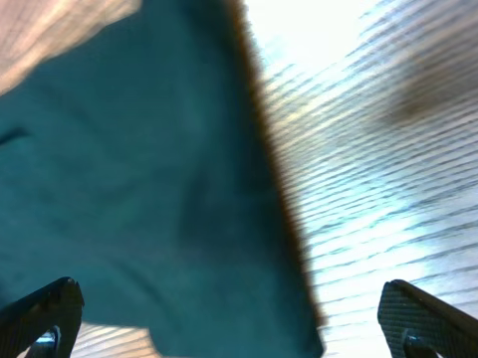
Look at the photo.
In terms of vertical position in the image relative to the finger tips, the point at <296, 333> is further down.
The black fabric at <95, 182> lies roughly 131mm from the fingertips.
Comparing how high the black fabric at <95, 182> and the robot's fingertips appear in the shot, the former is higher.
